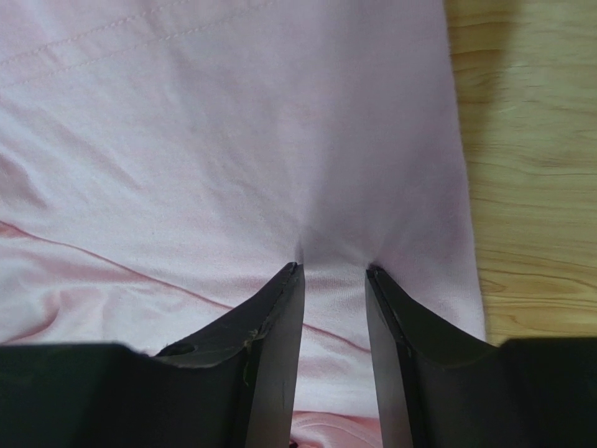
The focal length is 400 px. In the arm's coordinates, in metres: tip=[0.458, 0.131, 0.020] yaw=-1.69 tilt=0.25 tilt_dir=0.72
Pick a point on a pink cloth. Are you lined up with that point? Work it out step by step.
Pink cloth: pixel (194, 142)
Where the gripper would land: (333, 267)
Gap right in the image ≈ -0.043 m
Gap up in the image ≈ 0.049 m
Image right, in the arm's axes = (cos(yaw), sin(yaw)) = (cos(-1.69), sin(-1.69)) = (-0.119, -0.993)
Image up, in the arm's axes = (-sin(yaw), cos(yaw)) = (0.993, -0.119)
Move = gap right × image right + gap up × image up = -0.043 × (-0.119, -0.993) + 0.049 × (0.993, -0.119) = (0.054, 0.037) m
Goal = tip + move = (0.458, 0.131) + (0.054, 0.037) = (0.512, 0.168) m
Length of the move = √(0.054² + 0.037²) = 0.065 m
Lined up (within 0.02 m)? 0.065 ≥ 0.02, so no
